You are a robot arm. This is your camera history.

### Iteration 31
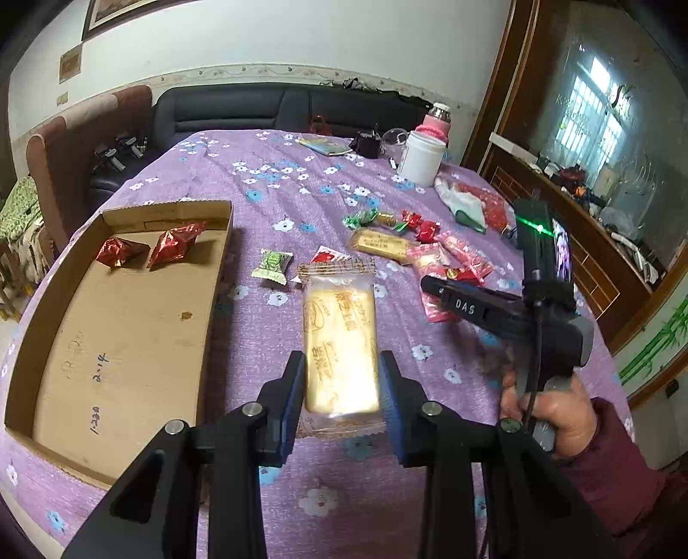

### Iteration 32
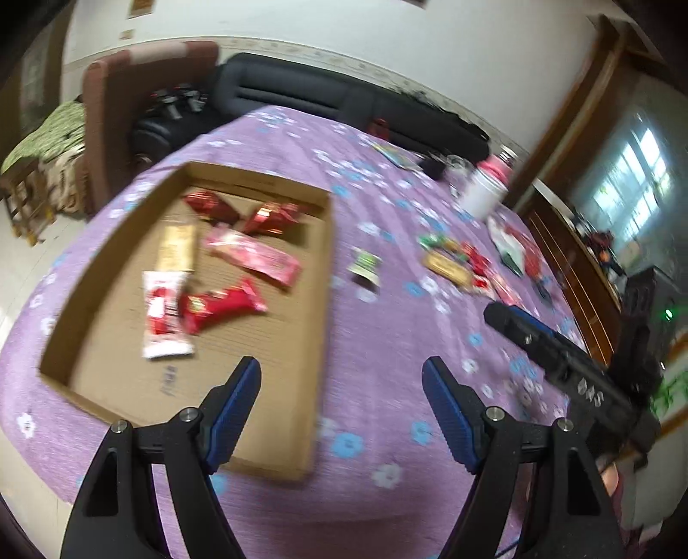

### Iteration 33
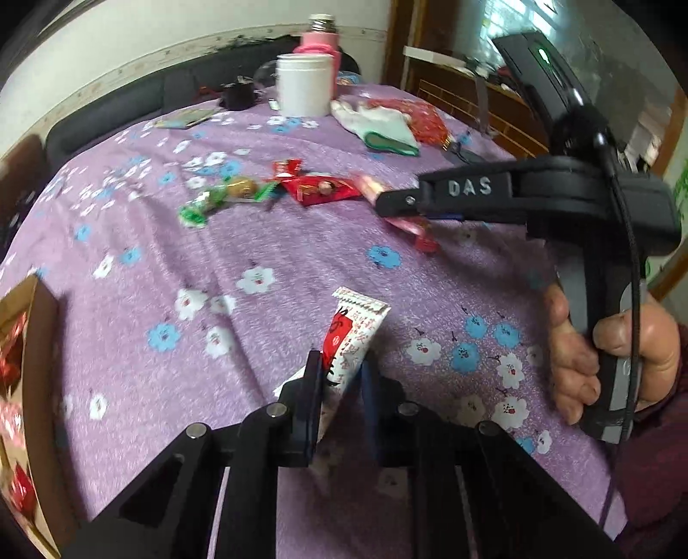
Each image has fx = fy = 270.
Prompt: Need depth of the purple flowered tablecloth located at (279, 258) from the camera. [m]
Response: That's 0.179 meters.

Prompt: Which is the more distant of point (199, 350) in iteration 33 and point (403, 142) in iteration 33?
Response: The more distant is point (403, 142) in iteration 33.

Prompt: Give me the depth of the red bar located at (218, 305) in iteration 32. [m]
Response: Roughly 0.193 meters from the viewpoint.

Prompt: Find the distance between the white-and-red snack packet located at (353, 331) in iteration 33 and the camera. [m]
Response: Roughly 0.118 meters from the viewpoint.

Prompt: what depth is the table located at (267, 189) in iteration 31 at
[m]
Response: Its depth is about 0.387 meters.

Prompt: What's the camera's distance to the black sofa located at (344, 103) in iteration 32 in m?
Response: Looks like 1.223 meters.

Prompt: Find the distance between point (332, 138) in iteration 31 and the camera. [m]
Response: 0.653 meters or so.

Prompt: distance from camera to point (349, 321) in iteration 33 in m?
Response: That's 0.122 meters.

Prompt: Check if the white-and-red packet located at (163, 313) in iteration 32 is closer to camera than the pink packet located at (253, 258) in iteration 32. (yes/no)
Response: yes

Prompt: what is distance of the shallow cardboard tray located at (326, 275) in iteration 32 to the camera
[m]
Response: That's 0.232 meters.

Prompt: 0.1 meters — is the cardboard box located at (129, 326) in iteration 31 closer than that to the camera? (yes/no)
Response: no

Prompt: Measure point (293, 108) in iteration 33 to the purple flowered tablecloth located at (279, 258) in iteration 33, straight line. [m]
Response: About 0.286 meters, straight-line.

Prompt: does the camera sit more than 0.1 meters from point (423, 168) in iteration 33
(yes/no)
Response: yes

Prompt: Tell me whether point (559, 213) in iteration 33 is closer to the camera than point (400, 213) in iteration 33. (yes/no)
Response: yes

